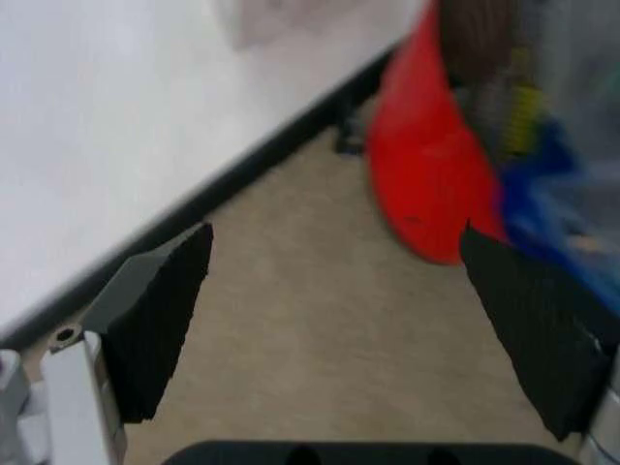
In camera coordinates, point (x=350, y=31) has a depth of 31.5cm.
Seen from the camera, point (x=54, y=63) lies at a depth of 27.5cm.
Looking through the camera, point (x=43, y=29) is about 25.9cm away.
Point (x=58, y=43) has a depth from the camera of 26.8cm.
